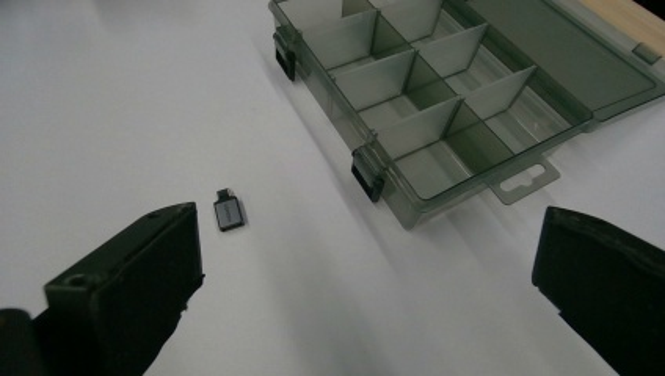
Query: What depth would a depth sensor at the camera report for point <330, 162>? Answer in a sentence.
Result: In this image, the depth of point <330, 162> is roughly 229 mm.
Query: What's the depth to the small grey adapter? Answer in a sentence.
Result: The small grey adapter is at a depth of 202 mm.
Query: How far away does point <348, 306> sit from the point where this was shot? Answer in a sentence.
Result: The estimated depth of point <348, 306> from the camera is 184 mm.
